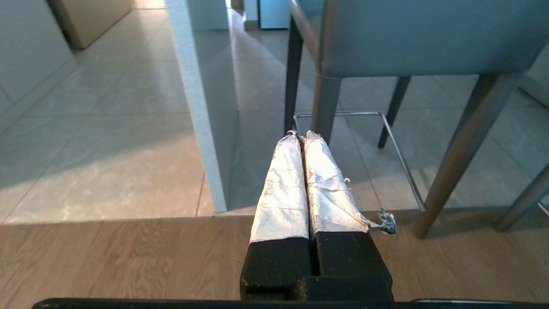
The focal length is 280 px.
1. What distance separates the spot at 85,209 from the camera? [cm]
about 88.4 cm
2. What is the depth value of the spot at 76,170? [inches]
about 39.8 in
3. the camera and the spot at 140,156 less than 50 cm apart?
no
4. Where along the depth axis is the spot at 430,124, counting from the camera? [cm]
about 122.0 cm
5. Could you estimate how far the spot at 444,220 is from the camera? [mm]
about 865 mm
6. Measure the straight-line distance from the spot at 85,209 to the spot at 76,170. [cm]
about 21.3 cm
